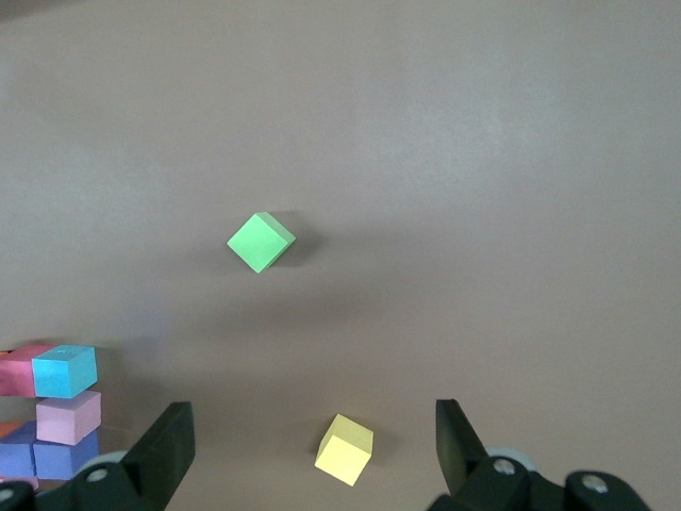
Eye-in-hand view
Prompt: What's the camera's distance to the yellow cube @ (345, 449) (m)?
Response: 0.591 meters

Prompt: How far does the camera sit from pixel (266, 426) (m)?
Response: 0.660 meters

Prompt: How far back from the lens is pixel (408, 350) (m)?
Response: 0.615 meters

